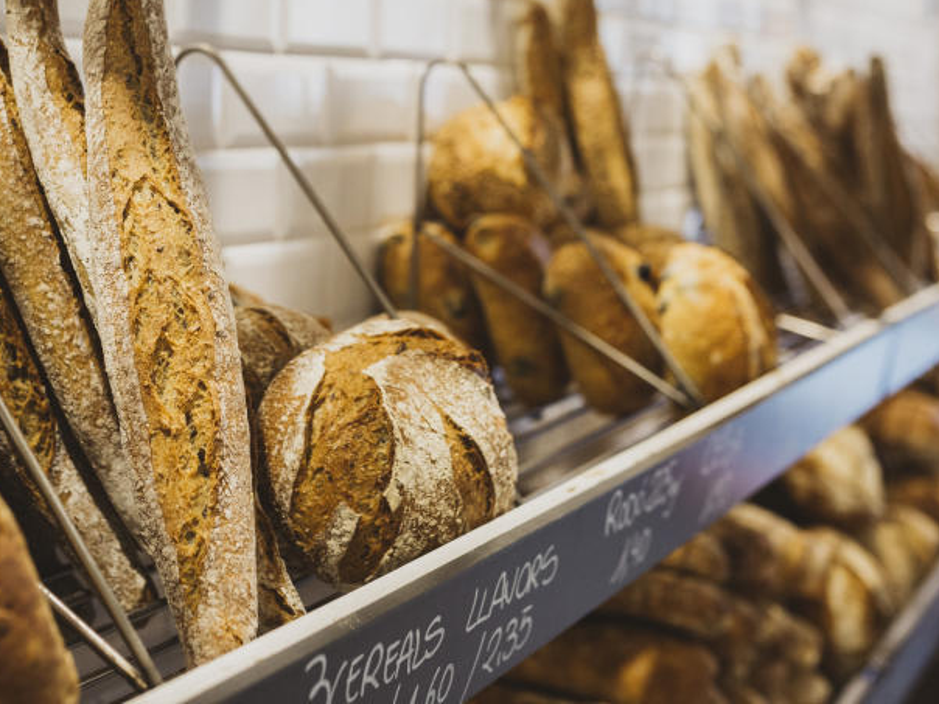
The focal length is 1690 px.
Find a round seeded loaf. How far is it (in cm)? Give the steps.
Pixel: (384, 448)
Edges: (303, 550), (465, 348)
Apparent size = sqrt((465 - 303)^2 + (550 - 348)^2) = 259 px
Physical size ≈ 16.3 cm
Distance from the camera = focal length * physical size / apparent size = 1690 * 16.3 / 259 = 106.4 cm
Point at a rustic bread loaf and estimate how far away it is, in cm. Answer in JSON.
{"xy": [164, 303], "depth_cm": 99.5}
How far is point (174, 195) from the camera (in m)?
1.025
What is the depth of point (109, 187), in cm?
100.6
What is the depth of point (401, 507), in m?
1.045
